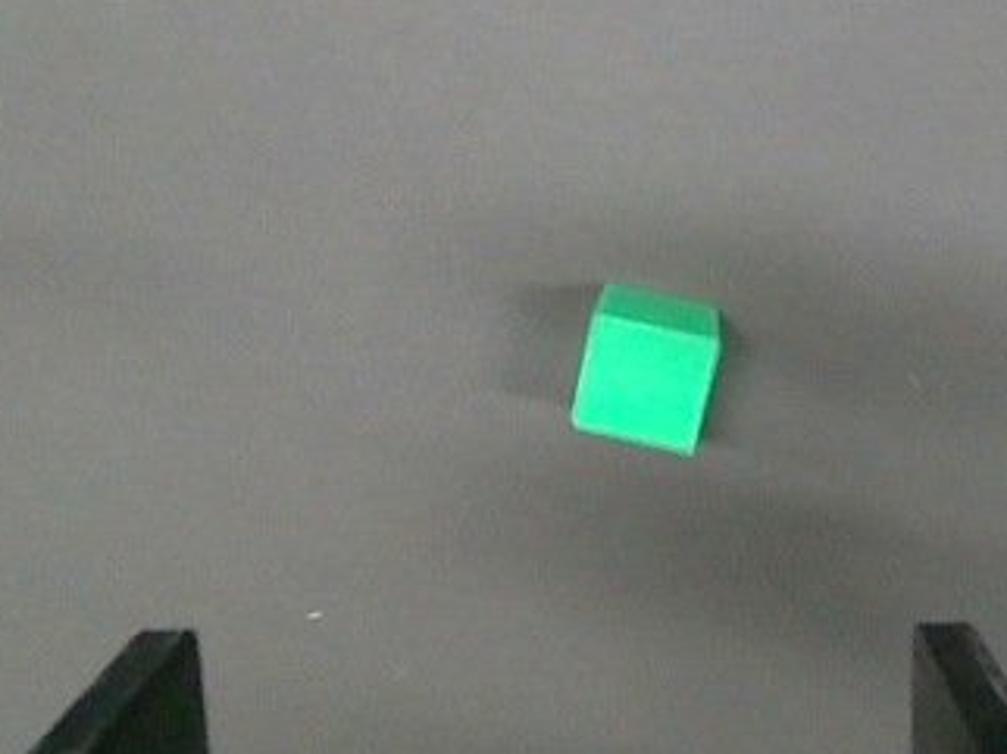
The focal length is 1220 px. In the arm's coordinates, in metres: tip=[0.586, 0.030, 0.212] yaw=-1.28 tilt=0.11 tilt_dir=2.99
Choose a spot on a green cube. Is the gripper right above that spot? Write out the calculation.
Green cube: at (652, 370)
Going straight down, the gripper lands at: (633, 345)
Gap right in the picture ~ 0.005 m
Gap up in the picture ~ -0.008 m
Picture right, in the arm's axes = (cos(yaw), sin(yaw)) = (cos(-1.28), sin(-1.28)) = (0.287, -0.958)
Picture up, in the arm's axes = (-sin(yaw), cos(yaw)) = (0.958, 0.287)
Move = gap right * picture right + gap up * picture up = 0.005 * (0.287, -0.958) + (-0.008) * (0.958, 0.287) = (-0.006, -0.007) m
New position = tip + move = (0.586, 0.030) + (-0.006, -0.007) = (0.580, 0.023) m
Length of the move = sqrt((-0.006)**2 + (-0.007)**2) = 0.009 m
Lined up (within 0.02 m)? 0.009 < 0.02, so yes
